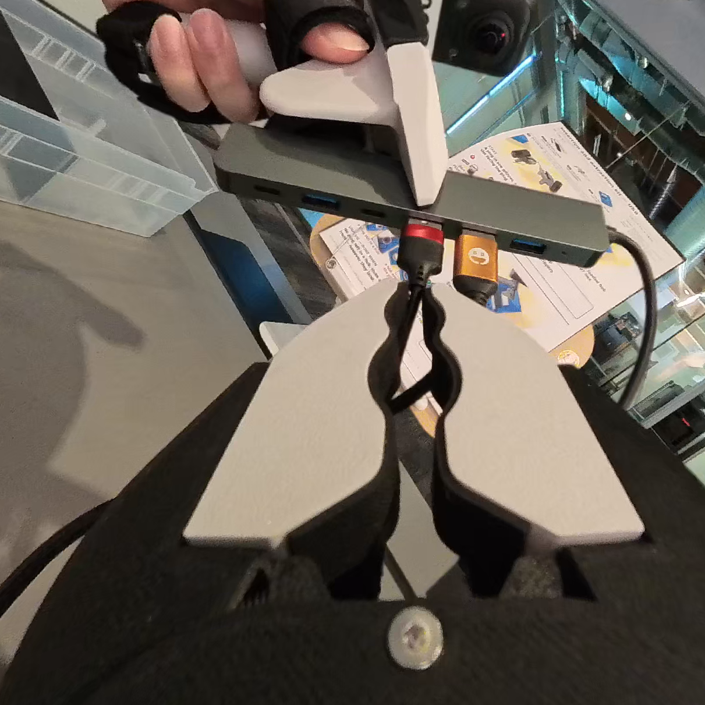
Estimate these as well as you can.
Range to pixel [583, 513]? Maybe 6.5 cm.
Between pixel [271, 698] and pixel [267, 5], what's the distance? Looks like 19.4 cm.
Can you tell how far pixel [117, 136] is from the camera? Around 61.1 cm.
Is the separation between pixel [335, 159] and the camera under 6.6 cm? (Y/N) N.
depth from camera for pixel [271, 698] Somewhere near 5.1 cm.
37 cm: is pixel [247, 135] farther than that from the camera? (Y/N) N.
